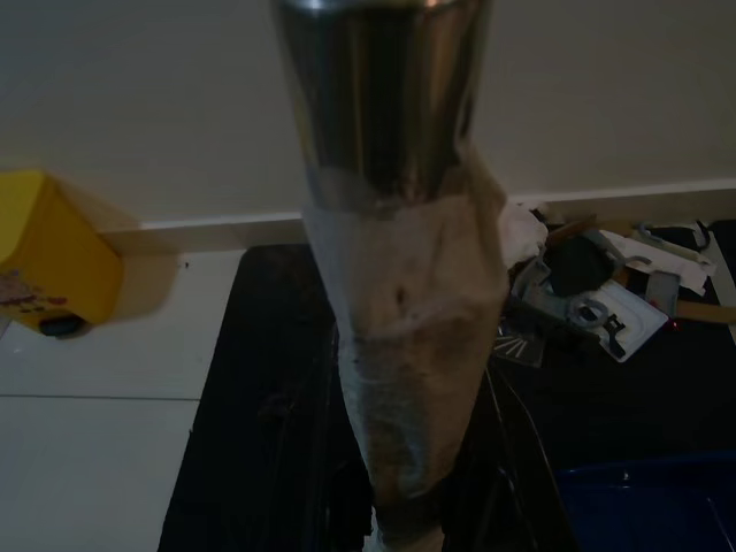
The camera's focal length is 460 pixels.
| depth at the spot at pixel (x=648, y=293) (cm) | 80.1 |
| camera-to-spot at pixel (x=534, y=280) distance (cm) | 83.5 |
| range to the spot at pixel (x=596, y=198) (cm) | 85.0 |
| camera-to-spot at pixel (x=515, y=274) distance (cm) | 83.8 |
